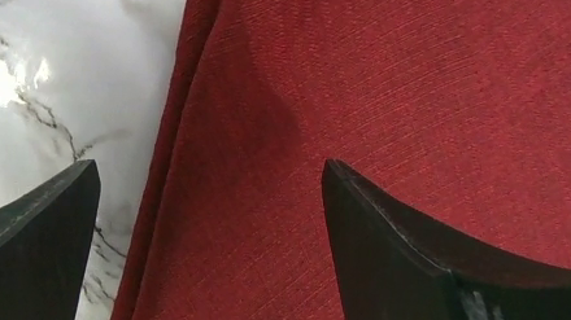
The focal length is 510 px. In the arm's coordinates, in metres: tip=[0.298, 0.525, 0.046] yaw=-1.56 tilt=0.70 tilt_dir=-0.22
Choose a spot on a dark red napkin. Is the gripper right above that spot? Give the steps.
Dark red napkin: at (414, 11)
Going straight down, the gripper lands at: (201, 157)
Offset right in the image ≈ 0.071 m
Offset up in the image ≈ 0.045 m
Image right, in the arm's axes = (cos(yaw), sin(yaw)) = (cos(-1.56), sin(-1.56)) = (0.011, -1.000)
Image up, in the arm's axes = (-sin(yaw), cos(yaw)) = (1.000, 0.011)
Move = offset right * image right + offset up * image up = 0.071 * (0.011, -1.000) + 0.045 * (1.000, 0.011) = (0.046, -0.071) m
New position = tip + move = (0.298, 0.525) + (0.046, -0.071) = (0.344, 0.454) m
Distance to move = sqrt(0.046^2 + (-0.071)^2) = 0.085 m
Lined up (within 0.02 m)? 0.085 >= 0.02, so no
